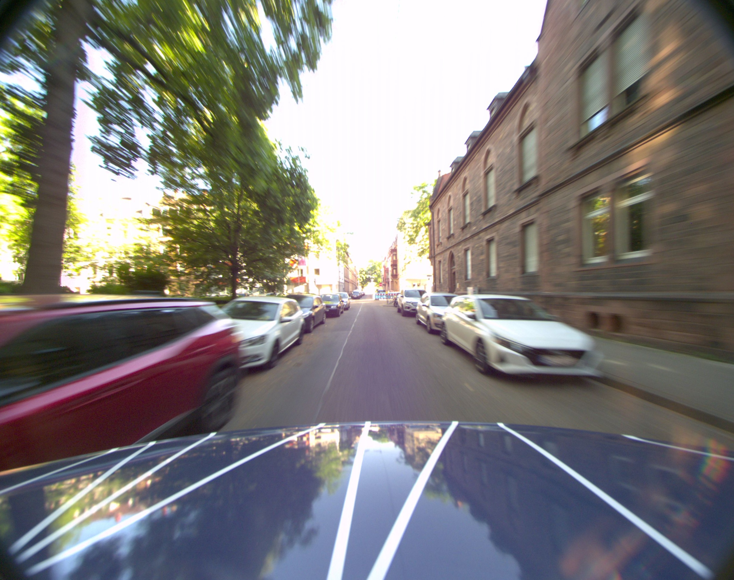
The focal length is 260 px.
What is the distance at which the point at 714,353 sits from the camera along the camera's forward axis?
14.7ft

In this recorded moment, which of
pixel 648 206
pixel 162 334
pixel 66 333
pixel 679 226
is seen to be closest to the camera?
pixel 66 333

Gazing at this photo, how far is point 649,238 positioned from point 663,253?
0.41 meters

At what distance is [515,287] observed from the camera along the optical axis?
11.2 metres

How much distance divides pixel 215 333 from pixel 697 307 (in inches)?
318

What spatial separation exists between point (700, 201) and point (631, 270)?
170 cm

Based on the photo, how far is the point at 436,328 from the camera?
864 centimetres

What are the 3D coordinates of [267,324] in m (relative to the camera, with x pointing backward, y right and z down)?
(-5.84, -2.30, 0.73)

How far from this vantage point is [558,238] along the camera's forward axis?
832cm

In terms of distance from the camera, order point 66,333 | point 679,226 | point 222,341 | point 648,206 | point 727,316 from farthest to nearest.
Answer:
point 648,206
point 679,226
point 727,316
point 222,341
point 66,333

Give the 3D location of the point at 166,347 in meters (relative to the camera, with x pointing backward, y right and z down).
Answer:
(-2.45, -1.92, 0.52)

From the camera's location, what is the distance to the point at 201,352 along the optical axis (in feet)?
9.24

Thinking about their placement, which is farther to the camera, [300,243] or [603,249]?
[300,243]

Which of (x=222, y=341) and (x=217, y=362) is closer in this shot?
(x=217, y=362)

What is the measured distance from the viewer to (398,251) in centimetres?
5581

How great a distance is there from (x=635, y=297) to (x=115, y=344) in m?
8.99

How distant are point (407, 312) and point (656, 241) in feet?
33.4

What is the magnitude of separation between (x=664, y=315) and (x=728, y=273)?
1170 millimetres

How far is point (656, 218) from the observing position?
5453mm

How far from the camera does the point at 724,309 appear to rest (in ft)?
14.3

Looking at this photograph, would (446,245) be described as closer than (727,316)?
No

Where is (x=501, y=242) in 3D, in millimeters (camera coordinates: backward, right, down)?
(-12316, 6372, -2419)

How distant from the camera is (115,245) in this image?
22080 millimetres
